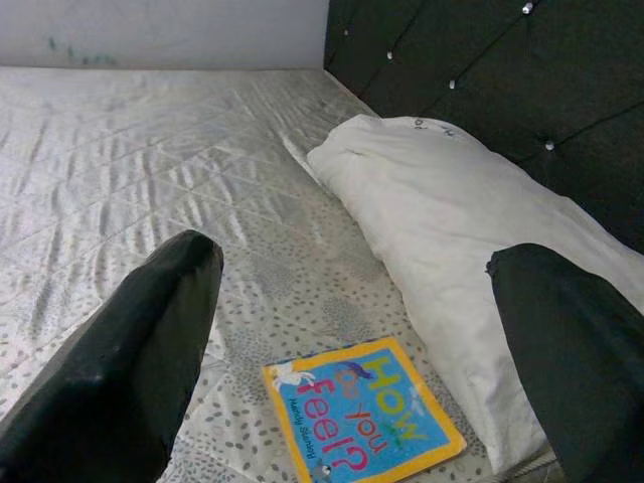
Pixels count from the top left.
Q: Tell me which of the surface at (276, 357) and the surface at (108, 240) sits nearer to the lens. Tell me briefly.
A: The surface at (276, 357).
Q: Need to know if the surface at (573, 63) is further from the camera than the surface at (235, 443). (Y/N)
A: Y.
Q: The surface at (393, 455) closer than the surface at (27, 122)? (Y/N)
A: Y.
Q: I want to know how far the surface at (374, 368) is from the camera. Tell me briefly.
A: Estimated at 0.515 meters.
